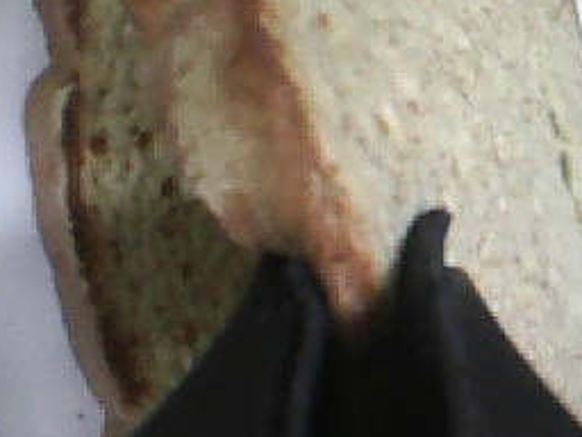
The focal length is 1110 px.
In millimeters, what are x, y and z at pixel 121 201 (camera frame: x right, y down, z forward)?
(-27, -3, 179)

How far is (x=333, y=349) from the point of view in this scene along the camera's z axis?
11.0cm

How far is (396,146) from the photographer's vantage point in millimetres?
123

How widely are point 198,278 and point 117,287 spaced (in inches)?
0.51

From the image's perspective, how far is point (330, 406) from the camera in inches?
4.31

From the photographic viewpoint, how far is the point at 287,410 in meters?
0.09

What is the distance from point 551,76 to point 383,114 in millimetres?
48

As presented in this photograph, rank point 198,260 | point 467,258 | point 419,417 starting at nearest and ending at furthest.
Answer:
point 419,417 < point 467,258 < point 198,260

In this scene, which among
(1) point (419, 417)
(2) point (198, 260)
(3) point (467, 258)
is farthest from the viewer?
(2) point (198, 260)

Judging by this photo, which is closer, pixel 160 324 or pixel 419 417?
pixel 419 417

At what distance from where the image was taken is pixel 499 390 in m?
0.09

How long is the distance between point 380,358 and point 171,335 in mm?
71

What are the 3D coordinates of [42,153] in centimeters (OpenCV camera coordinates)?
(-4.0, -1.1, 18.3)

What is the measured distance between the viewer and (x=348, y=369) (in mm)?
111

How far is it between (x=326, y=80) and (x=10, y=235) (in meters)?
0.09

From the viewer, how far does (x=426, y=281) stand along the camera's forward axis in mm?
111

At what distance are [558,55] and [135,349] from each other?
7.9 centimetres

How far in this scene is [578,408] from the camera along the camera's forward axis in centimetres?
14.8

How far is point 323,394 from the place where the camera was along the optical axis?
0.11 meters

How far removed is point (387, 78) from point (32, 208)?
0.291 ft

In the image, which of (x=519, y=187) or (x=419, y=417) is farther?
(x=519, y=187)

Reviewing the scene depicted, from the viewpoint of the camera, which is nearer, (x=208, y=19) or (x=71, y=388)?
(x=208, y=19)

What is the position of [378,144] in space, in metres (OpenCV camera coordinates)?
(0.009, -0.008, 0.120)
